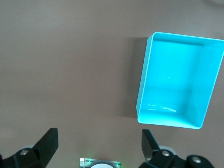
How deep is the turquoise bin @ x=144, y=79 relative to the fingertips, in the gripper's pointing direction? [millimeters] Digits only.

346

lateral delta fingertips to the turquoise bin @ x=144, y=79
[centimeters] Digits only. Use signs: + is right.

13.2

